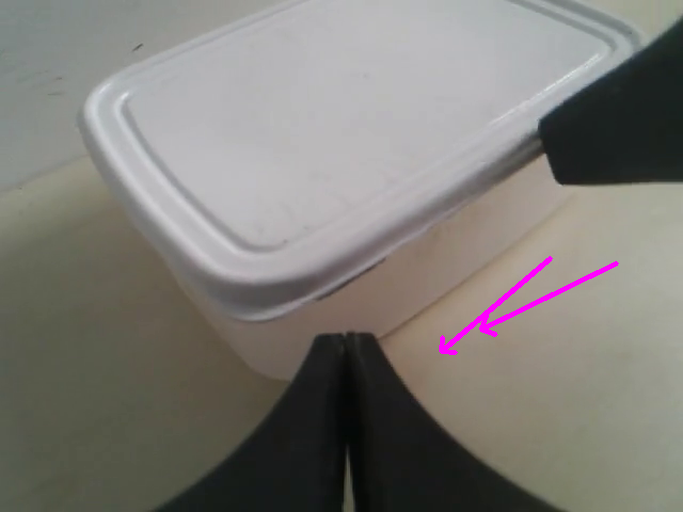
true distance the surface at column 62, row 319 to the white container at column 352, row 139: 13.2 centimeters.
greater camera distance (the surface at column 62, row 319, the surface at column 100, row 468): The surface at column 62, row 319.
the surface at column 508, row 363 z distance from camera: 18.0 centimeters.
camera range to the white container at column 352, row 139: 16.0 centimeters.
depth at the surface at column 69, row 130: 25.3 centimeters.
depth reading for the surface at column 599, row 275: 20.3 centimeters.
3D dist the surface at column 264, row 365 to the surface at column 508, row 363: 8.4 centimeters.
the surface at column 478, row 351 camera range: 18.4 centimeters.
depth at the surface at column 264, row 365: 18.3 centimeters.
